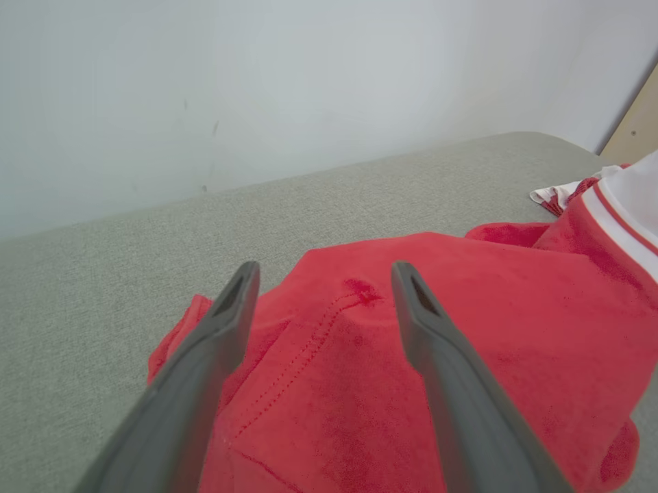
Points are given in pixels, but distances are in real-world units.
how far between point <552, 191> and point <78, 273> About 43 cm.
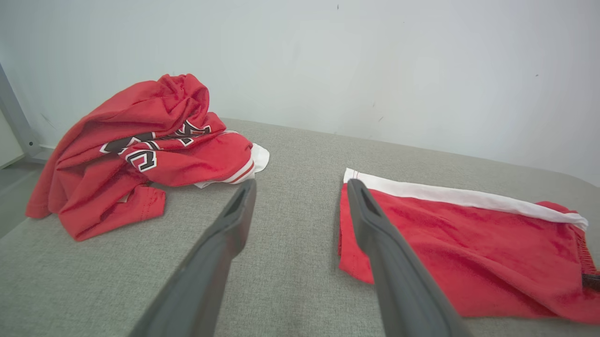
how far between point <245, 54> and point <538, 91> About 78 cm.
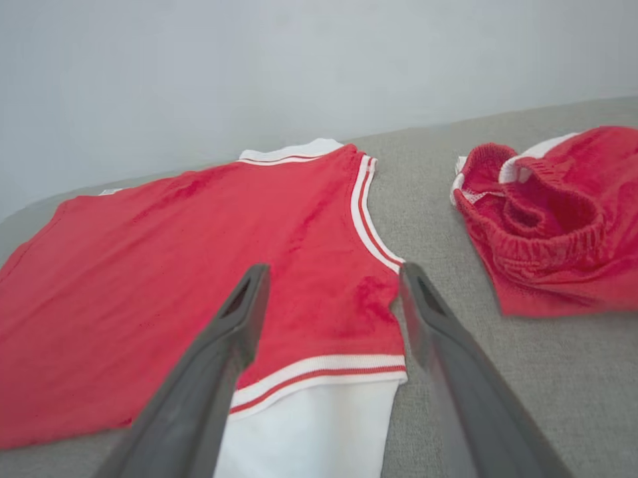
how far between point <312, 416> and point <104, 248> About 29 cm.
